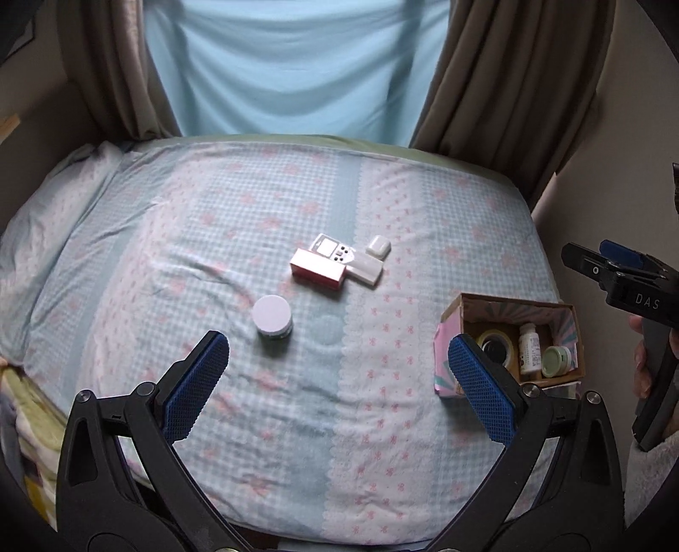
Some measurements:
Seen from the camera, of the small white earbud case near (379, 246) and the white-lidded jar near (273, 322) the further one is the small white earbud case.
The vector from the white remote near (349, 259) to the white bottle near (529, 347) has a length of 16.7 inches.
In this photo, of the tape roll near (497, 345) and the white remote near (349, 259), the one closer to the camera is the tape roll.
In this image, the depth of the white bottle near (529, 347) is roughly 15.8 inches.
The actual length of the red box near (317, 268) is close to 4.3 inches.
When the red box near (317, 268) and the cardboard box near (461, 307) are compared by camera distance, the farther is the red box.
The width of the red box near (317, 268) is 2.1 inches.
